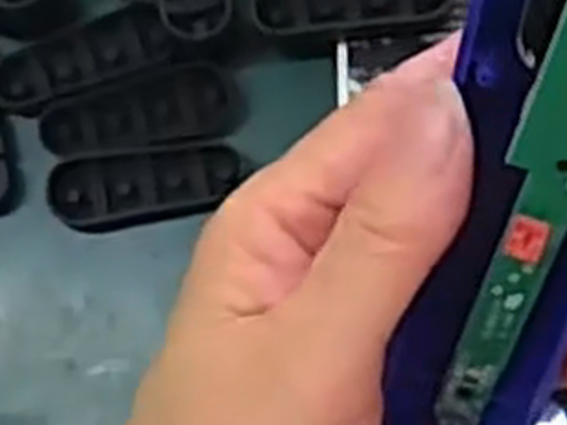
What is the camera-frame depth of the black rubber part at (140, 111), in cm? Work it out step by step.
Edges: (38, 127), (240, 97)
Physical size across the view ≈ 5.0 cm
Size in the image = √((240 − 38)² + (127 − 97)²) = 204 px
Focal length ≈ 1340 px
Distance from the camera = focal length × physical size ÷ size in the image = 1340 × 5.0 ÷ 204 = 32.8 cm
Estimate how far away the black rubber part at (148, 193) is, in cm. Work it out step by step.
Edges: (47, 196), (249, 170)
Physical size across the view ≈ 5.0 cm
Size in the image = √((249 − 47)² + (196 − 170)²) = 204 px
Distance from the camera = focal length × physical size ÷ size in the image = 1340 × 5.0 ÷ 204 = 32.8 cm
